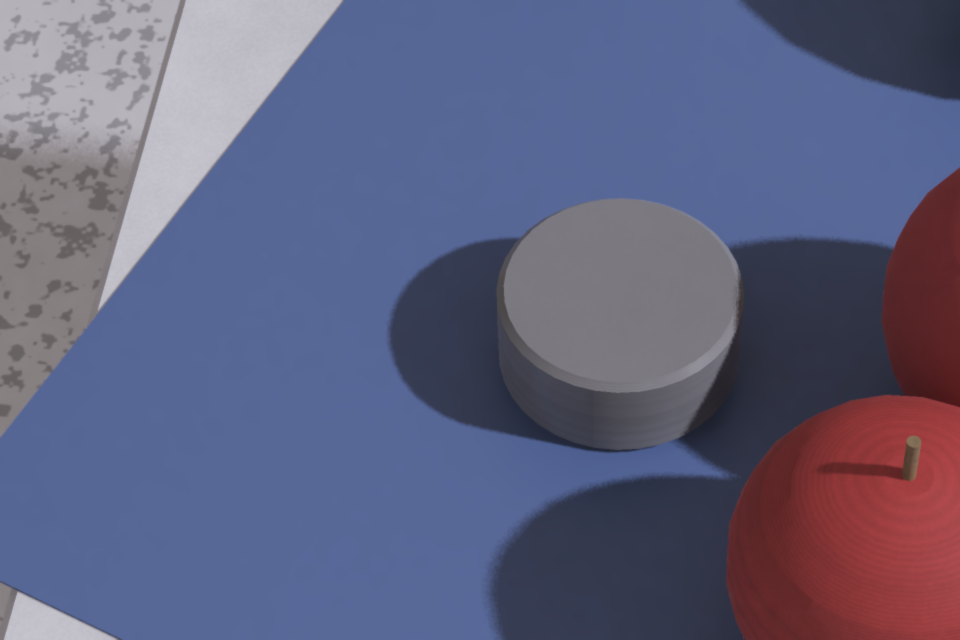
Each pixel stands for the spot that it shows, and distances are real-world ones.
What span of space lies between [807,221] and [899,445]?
11.3cm

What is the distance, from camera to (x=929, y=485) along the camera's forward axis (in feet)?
1.681

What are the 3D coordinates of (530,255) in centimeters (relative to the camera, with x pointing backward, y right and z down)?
(-59.1, 1.0, -1.3)

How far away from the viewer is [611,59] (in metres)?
0.653

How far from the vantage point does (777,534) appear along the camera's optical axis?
1.699 ft

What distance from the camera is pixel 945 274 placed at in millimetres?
543

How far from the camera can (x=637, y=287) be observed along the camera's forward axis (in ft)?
1.919

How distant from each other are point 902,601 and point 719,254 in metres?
0.107

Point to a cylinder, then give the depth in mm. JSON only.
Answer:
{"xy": [619, 323], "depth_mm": 580}

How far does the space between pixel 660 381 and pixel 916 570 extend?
8.3 cm

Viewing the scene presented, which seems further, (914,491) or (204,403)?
(204,403)

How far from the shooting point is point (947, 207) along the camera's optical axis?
550mm

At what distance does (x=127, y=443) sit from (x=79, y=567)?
30mm

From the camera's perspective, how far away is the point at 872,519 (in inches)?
20.07

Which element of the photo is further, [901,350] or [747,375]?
[747,375]

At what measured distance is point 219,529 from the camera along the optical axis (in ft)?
1.900

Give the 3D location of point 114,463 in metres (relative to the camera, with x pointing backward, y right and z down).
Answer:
(-0.590, -0.073, 0.029)

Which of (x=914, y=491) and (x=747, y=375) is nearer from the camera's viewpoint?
(x=914, y=491)
